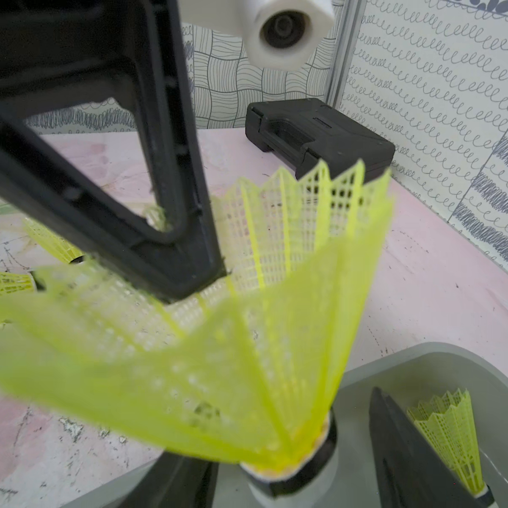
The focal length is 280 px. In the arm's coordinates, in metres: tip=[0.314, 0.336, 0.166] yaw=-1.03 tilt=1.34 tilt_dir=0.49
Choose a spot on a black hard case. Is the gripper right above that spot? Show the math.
Black hard case: pixel (321, 136)
Going straight down, the gripper lands: below the picture
Offset right in the picture ≈ 0.057 m
Offset up in the picture ≈ 0.439 m
Picture right, in the arm's axes = (cos(yaw), sin(yaw)) = (cos(-1.03), sin(-1.03)) = (0.515, -0.857)
Picture up, in the arm's axes = (-sin(yaw), cos(yaw)) = (0.857, 0.515)
Move = offset right × picture right + offset up × picture up = 0.057 × (0.515, -0.857) + 0.439 × (0.857, 0.515) = (0.406, 0.177) m
Goal = tip + move = (0.314, 0.336) + (0.406, 0.177) = (0.720, 0.513) m
Length of the move = √(0.406² + 0.177²) = 0.443 m
Lined up (within 0.02 m)? 0.443 ≥ 0.02, so no
